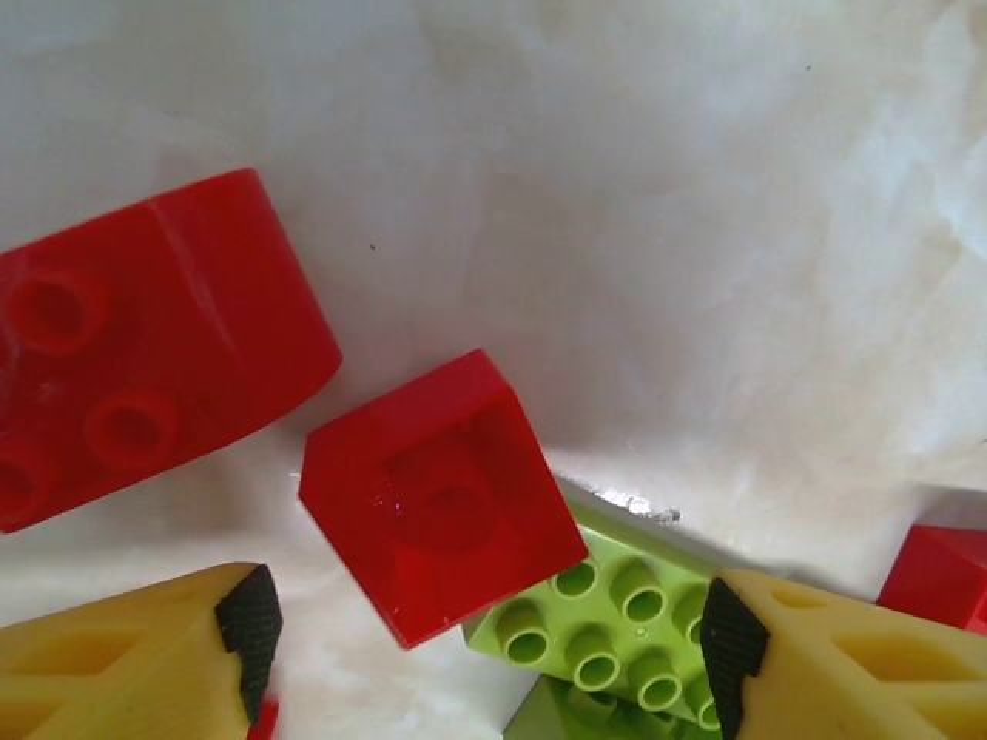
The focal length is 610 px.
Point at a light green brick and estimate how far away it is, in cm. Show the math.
Location: (617, 615)
Endpoints: (588, 693), (643, 550)
Apparent span = √((643 − 588)² + (693 − 550)²) = 153 px
Physical span ≈ 2.9 cm
Depth = focal length × physical span / apparent span = 610 × 2.9 / 153 = 11.6 cm
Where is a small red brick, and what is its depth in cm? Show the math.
Location: (432, 494)
Endpoints: (382, 396), (489, 605)
Apparent span = √((489 − 382)² + (605 − 396)²) = 235 px
Physical span ≈ 3.6 cm
Depth = focal length × physical span / apparent span = 610 × 3.6 / 235 = 9.3 cm
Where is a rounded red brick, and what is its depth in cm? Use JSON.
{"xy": [139, 346], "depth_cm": 7.3}
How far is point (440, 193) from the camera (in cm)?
9.3
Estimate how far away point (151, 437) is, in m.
0.076
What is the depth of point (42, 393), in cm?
7.0
